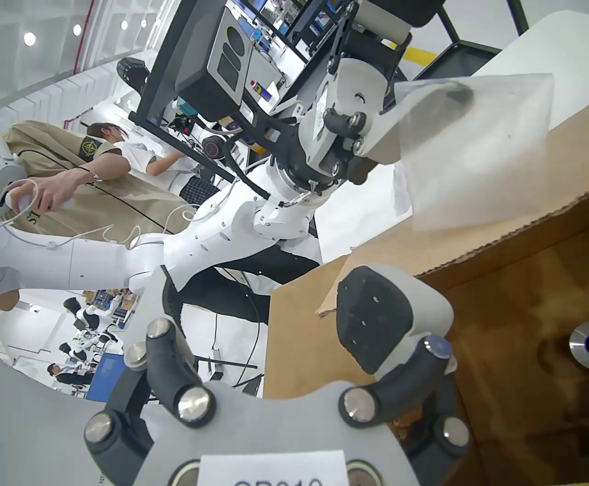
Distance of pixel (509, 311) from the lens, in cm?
23.0 cm.

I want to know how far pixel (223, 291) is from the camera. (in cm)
82.0 cm.

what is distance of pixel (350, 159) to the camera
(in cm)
14.0 cm.

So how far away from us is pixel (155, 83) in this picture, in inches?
19.2 in.

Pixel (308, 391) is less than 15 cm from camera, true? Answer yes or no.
No.

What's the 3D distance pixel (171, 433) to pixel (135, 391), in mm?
30 mm.

